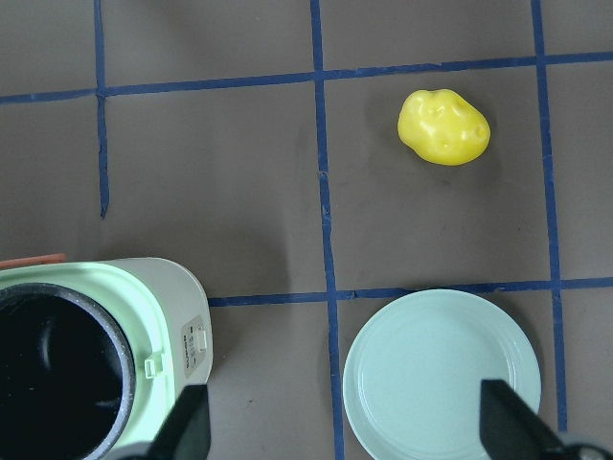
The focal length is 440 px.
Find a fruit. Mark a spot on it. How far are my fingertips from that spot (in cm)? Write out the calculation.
Where the fingertips would meet: at (342, 393), depth ≈ 16.0 cm
Fruit: at (443, 127), depth ≈ 42.8 cm
Ahead = object depth - fingertip depth = 42.8 - 16.0 = 26.8 cm
Right of the fingertips ≈ 11.6 cm
Down from the fingertips ≈ -15.6 cm
Straight-line distance = √(ahead² + right² + down²) = √(26.8² + 11.6² + (-15.6)²) = 33.1 cm
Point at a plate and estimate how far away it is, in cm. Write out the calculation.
Pixel: (440, 374)
Edge pixels: (344, 374), (540, 374)
Apparent span = 540 - 344 = 196 px
True span ≈ 20.2 cm
Distance = focal length × true span / apparent span = 440 × 20.2 / 196 = 45.3 cm
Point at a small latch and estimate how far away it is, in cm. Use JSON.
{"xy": [150, 365], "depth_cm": 30.8}
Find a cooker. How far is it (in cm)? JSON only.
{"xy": [169, 298], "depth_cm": 35.4}
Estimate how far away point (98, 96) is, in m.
0.49
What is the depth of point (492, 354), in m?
0.46
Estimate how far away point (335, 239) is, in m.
0.48
